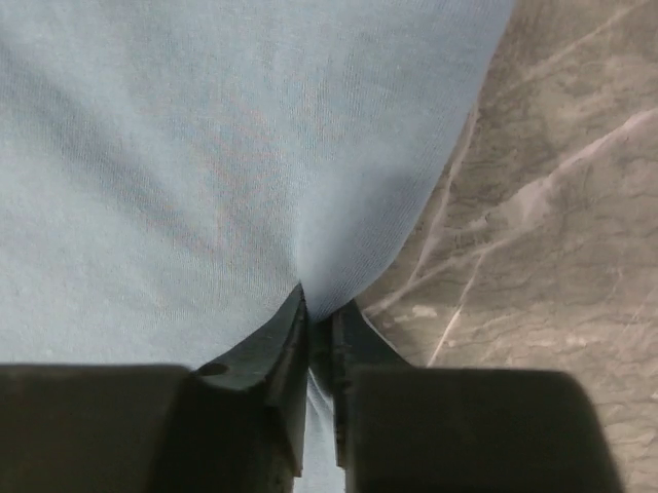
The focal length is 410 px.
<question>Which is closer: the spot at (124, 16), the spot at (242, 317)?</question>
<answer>the spot at (124, 16)</answer>
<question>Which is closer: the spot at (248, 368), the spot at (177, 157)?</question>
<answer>the spot at (248, 368)</answer>
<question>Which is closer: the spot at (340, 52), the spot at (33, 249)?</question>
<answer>the spot at (340, 52)</answer>
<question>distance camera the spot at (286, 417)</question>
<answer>8.2 centimetres</answer>
